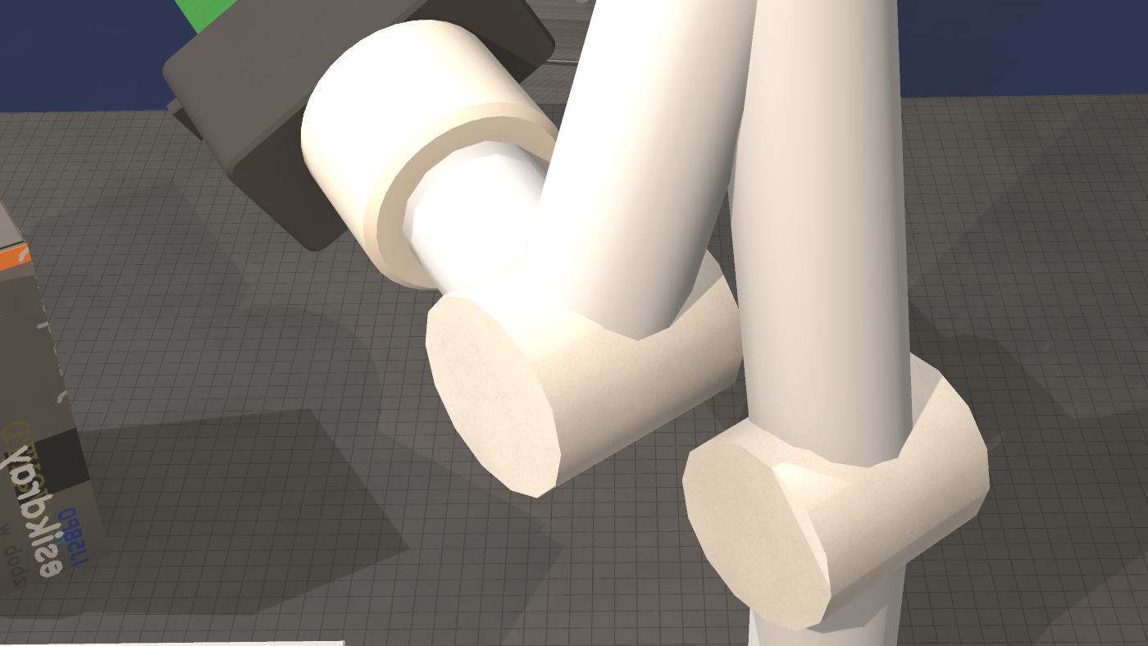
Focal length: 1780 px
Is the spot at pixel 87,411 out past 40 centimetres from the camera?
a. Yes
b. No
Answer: a
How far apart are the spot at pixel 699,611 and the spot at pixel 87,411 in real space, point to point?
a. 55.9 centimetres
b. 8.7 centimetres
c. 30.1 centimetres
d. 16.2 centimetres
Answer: c
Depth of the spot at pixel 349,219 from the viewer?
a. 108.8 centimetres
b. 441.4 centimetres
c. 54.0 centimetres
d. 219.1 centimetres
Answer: c
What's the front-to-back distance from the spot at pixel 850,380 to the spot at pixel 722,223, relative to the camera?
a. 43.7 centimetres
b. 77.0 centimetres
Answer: a
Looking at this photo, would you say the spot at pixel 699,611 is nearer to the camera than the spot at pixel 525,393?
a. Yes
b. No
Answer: b
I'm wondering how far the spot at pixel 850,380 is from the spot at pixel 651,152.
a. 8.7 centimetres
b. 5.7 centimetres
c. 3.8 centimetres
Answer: a
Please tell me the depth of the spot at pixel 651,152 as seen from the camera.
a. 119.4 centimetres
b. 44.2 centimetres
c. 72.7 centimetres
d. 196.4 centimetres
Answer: b
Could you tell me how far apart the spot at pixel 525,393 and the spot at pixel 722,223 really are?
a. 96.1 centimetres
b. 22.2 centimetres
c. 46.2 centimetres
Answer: c
